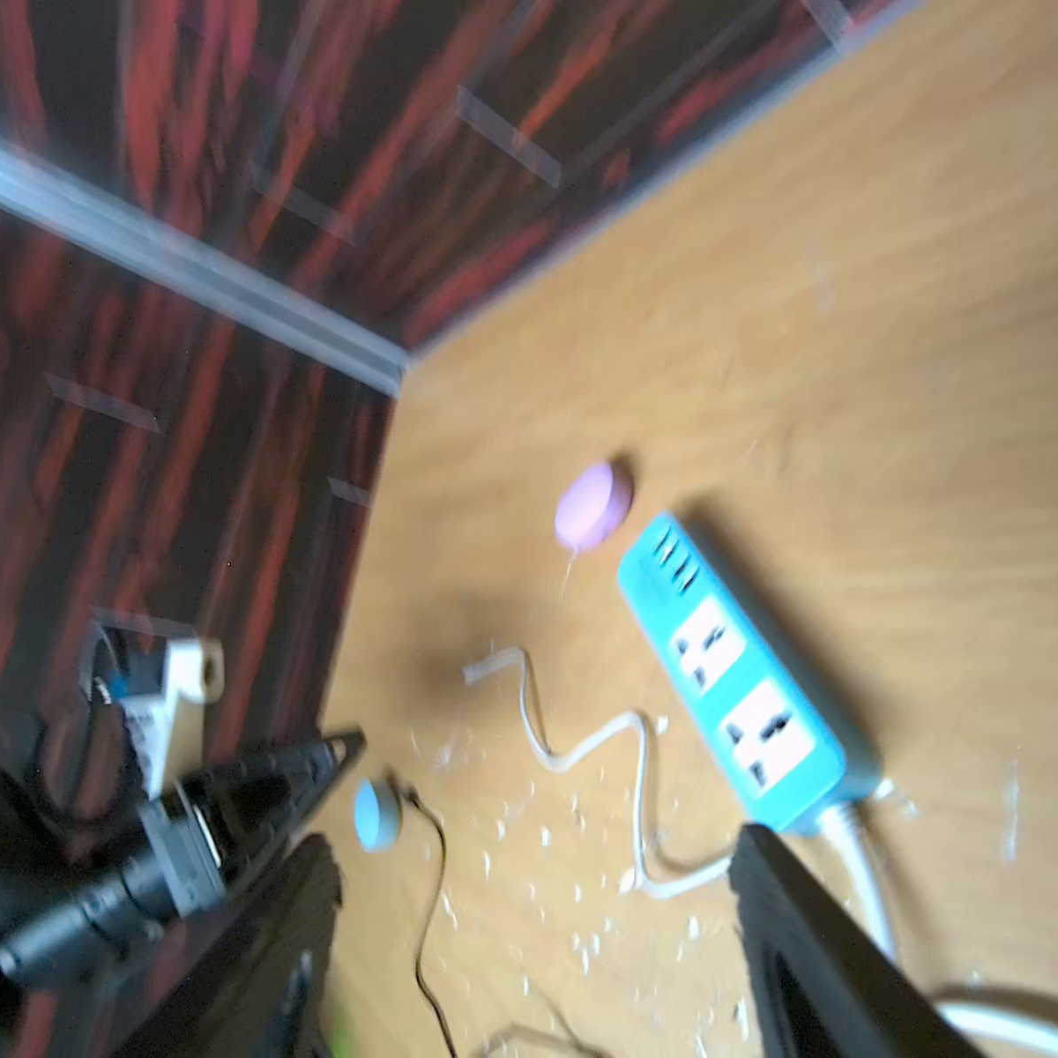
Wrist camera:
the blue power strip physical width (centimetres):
5
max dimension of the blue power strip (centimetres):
16
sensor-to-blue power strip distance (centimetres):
24
